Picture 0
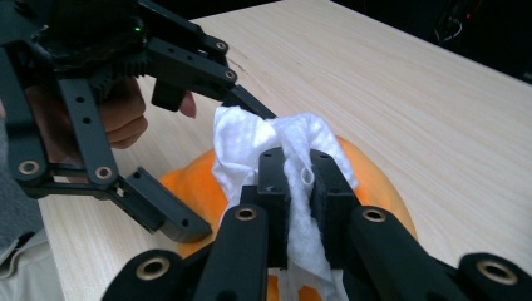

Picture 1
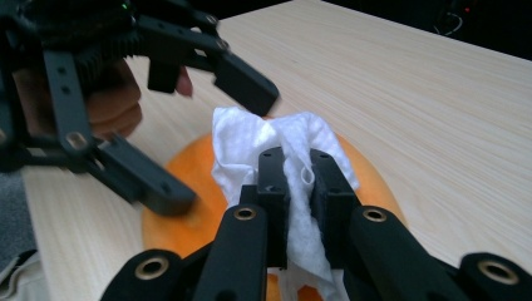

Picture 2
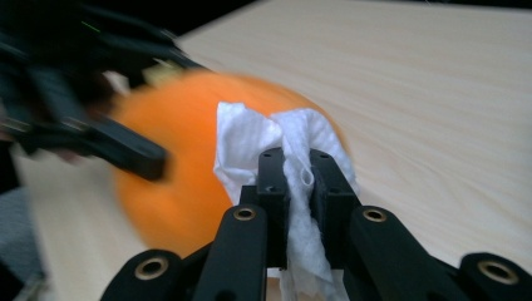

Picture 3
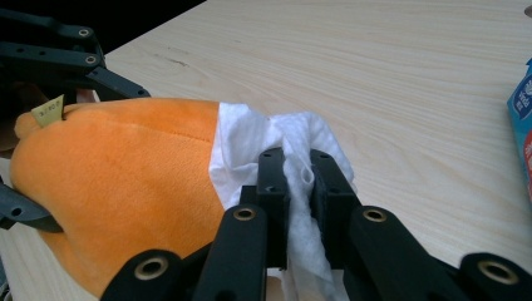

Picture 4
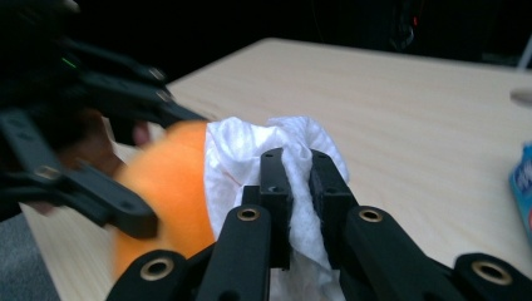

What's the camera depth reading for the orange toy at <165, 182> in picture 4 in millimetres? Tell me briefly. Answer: About 112 millimetres from the camera.
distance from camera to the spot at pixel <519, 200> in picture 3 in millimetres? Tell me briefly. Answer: About 162 millimetres from the camera.
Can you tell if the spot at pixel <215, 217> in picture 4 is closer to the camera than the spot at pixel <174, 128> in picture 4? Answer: yes
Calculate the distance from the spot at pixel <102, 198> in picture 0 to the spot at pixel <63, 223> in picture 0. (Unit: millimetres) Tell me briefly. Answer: approx 141 millimetres
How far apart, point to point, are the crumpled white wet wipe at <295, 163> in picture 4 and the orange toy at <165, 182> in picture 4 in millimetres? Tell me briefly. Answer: Close to 54 millimetres.
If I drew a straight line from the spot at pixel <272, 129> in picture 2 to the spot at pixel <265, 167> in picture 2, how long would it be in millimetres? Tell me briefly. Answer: Close to 24 millimetres.
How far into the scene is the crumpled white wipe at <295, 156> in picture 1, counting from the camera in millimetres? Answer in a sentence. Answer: It's roughly 91 millimetres from the lens.
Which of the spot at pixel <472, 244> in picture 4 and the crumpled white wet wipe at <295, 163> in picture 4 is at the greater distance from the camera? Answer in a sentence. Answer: The spot at pixel <472, 244> in picture 4 is further.
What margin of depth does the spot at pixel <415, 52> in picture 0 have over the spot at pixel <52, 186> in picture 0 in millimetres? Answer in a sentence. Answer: My estimate is 352 millimetres.
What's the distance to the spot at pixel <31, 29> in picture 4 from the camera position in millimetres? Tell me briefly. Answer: Maybe 136 millimetres.
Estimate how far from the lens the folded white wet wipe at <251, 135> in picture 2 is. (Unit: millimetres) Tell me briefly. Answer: Somewhere near 104 millimetres.
